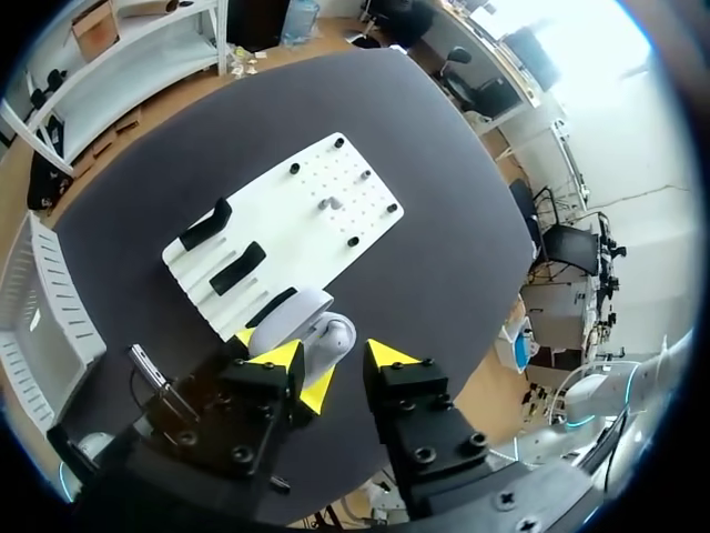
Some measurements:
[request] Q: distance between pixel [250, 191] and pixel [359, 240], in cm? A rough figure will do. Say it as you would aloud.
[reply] Fifteen centimetres
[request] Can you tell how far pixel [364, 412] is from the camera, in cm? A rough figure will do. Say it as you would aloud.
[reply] Twenty-eight centimetres
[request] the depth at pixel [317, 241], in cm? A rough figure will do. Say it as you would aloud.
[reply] Twenty-nine centimetres
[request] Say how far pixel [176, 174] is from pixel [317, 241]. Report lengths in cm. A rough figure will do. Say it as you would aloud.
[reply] Twenty-one centimetres
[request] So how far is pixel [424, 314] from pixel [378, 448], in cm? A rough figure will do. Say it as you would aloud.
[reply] Twenty-four centimetres
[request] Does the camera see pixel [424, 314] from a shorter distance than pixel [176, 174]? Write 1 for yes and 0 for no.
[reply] 0
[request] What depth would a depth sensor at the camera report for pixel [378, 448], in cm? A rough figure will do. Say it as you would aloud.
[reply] Twenty-nine centimetres
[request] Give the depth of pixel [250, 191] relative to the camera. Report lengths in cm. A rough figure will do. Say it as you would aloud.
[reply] Twenty-six centimetres
